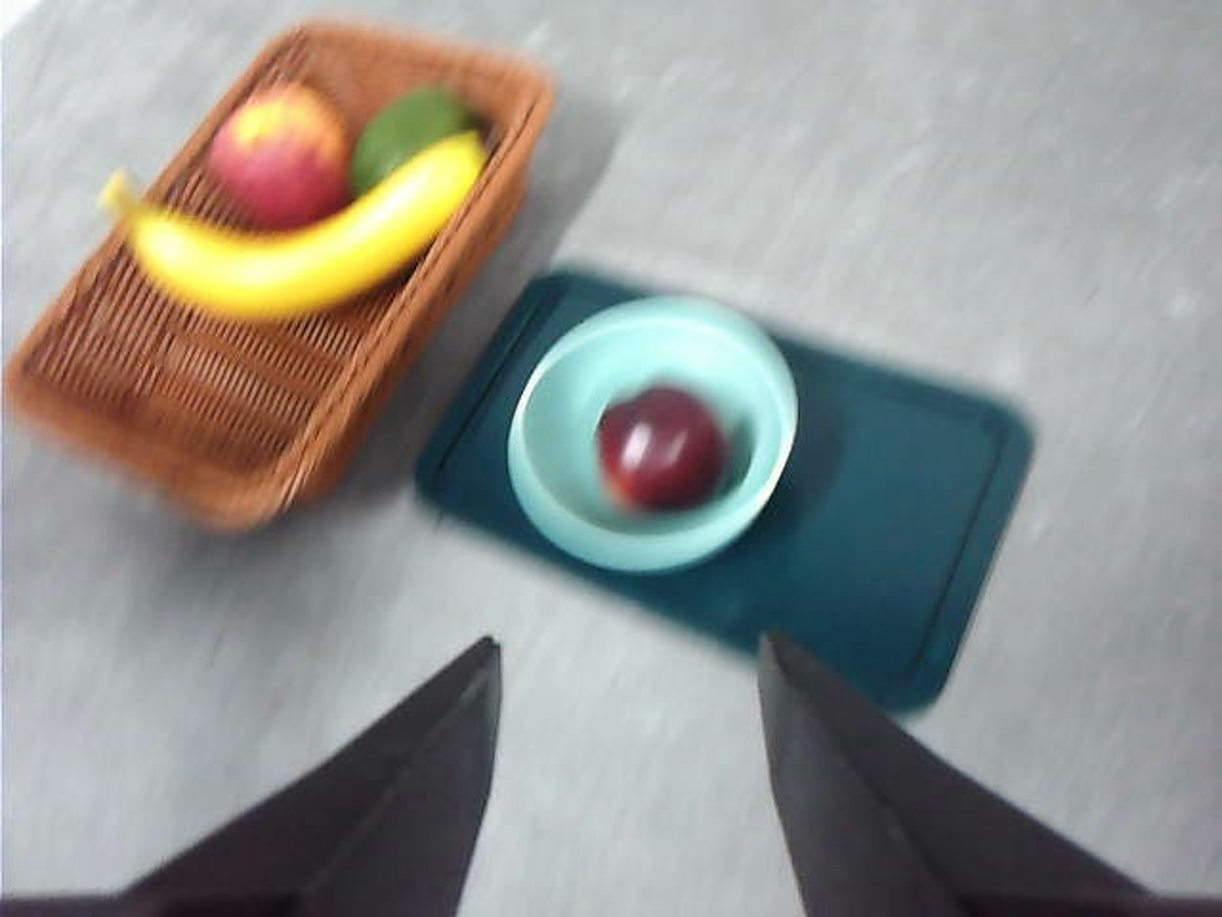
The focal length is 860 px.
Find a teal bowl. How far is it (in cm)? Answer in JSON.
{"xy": [556, 444], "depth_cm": 39.0}
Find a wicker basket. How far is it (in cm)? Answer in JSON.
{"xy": [170, 392], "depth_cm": 47.6}
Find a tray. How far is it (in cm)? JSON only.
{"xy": [898, 553], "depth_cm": 38.0}
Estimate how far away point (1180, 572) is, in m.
0.36
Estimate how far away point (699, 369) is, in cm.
39.5
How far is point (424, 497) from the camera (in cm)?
42.9
